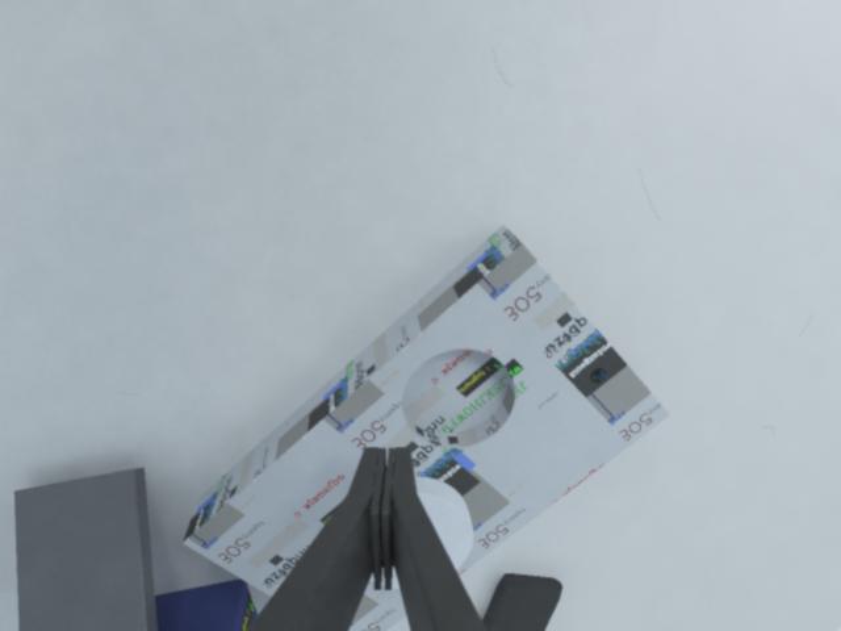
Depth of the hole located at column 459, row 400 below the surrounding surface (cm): 0.9
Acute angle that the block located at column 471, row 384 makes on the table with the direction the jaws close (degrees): 41
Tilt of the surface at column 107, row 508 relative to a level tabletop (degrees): 36
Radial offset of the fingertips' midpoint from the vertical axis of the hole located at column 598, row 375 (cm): 7.4
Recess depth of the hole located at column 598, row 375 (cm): 0.4
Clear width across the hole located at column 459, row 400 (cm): 3.8
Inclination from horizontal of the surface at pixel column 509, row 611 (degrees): 0
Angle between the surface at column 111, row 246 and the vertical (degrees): 90
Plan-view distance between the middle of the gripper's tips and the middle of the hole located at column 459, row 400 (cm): 2.6
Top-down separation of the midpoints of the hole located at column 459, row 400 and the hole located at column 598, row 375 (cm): 4.8
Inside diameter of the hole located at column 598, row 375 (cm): 0.6
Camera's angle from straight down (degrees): 24
